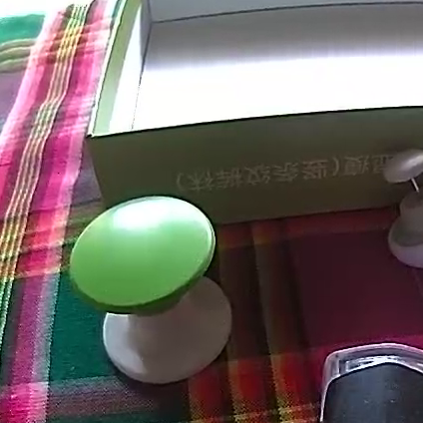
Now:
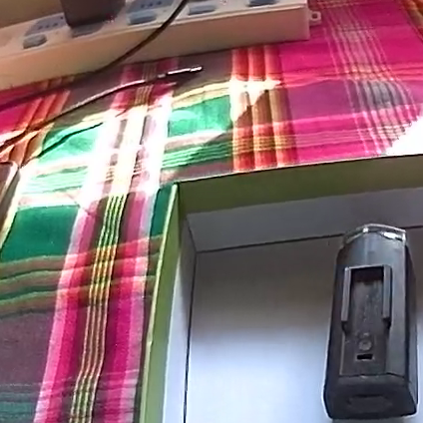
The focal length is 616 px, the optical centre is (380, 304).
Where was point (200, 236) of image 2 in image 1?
[156, 4]
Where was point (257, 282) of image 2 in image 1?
[203, 35]
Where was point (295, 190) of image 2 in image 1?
out of view
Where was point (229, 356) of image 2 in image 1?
[176, 75]
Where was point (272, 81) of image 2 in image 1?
out of view
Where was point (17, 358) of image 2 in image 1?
out of view
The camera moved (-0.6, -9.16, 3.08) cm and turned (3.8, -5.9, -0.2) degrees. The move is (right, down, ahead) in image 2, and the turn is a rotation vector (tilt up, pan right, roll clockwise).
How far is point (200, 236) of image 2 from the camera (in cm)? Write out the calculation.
Same point in image 1: (156, 4)
Lens distortion: too large to triangulate
Depth ≈ 22.9 cm
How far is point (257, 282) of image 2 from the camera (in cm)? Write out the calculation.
Same point in image 1: (203, 35)
Lens distortion: too large to triangulate
Depth ≈ 22.3 cm
